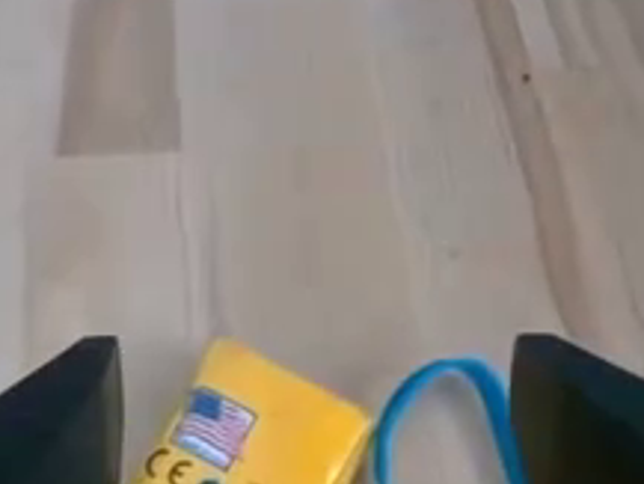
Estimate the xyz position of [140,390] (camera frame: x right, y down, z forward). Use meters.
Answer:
(-0.040, 0.032, 0.208)

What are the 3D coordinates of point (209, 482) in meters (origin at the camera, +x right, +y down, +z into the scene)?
(-0.022, 0.047, 0.188)

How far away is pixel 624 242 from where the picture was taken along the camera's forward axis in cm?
23.9

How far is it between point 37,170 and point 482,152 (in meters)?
0.111

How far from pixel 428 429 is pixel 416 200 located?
0.185 ft

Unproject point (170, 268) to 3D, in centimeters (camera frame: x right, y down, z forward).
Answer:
(-3.5, 0.6, 22.2)

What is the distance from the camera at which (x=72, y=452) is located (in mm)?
80

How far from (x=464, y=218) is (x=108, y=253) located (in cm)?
8.6

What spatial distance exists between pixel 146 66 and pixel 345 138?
5.5 centimetres

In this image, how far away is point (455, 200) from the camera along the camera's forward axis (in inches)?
9.41

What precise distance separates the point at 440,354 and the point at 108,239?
0.265ft

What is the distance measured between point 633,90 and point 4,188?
0.539ft

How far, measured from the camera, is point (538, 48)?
0.863 ft

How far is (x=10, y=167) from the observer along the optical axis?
0.749 ft

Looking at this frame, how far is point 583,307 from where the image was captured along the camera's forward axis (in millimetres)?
230

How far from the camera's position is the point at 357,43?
0.257 meters

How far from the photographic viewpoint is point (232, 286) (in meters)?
0.222

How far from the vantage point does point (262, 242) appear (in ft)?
0.747
